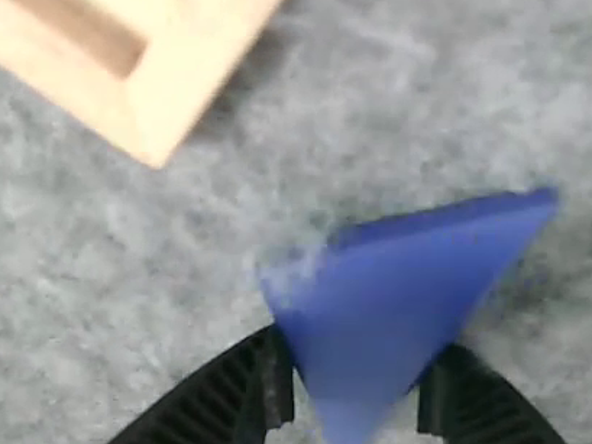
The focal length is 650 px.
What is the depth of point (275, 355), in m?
0.115
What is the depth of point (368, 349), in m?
0.115
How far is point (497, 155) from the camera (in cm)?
9.6
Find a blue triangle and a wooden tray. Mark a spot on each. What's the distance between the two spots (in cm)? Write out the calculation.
Blue triangle: pixel (397, 289), depth ≈ 11.0 cm
Wooden tray: pixel (172, 77), depth ≈ 8.8 cm
Difference in the image plane ≈ 4.4 cm
Depth difference = 11.0 − 8.8 = 2.2 cm
Distance = √(difference in the image plane² + depth difference²) = √(4.4² + 2.2²) = 4.9 cm
